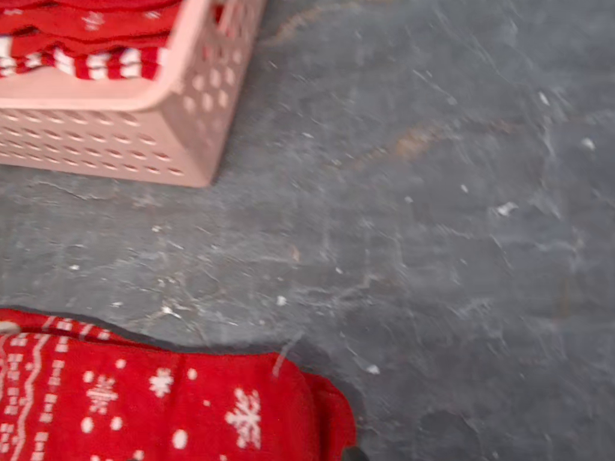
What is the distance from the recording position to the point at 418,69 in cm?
25.3

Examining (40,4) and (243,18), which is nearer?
(243,18)

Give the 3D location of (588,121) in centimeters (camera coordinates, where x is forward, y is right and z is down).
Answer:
(22.8, 13.2, -4.8)

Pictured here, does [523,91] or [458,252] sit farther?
[523,91]

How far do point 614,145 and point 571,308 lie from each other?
0.257 ft

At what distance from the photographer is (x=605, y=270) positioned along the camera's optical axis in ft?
0.66

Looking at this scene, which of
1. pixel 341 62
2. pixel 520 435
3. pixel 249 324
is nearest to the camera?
pixel 520 435

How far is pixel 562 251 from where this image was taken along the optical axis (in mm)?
205

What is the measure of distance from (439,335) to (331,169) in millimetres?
99

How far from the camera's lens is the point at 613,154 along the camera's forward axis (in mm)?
220

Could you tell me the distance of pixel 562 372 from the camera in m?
0.19

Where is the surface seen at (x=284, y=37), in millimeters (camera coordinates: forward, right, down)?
(276, -19, -117)

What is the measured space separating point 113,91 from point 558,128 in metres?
0.27

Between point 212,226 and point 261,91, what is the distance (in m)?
0.09

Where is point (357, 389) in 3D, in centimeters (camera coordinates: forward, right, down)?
(19.1, 2.2, 6.9)

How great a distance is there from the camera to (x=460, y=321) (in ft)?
0.65

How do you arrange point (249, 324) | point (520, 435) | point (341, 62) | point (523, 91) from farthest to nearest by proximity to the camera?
point (341, 62) > point (523, 91) > point (249, 324) > point (520, 435)

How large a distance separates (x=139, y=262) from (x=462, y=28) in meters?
0.23

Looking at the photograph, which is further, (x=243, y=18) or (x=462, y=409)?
(x=243, y=18)

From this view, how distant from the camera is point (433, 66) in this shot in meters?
0.25

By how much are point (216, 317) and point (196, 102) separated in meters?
0.10

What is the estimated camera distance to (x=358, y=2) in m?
0.28

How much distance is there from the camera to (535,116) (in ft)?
0.76
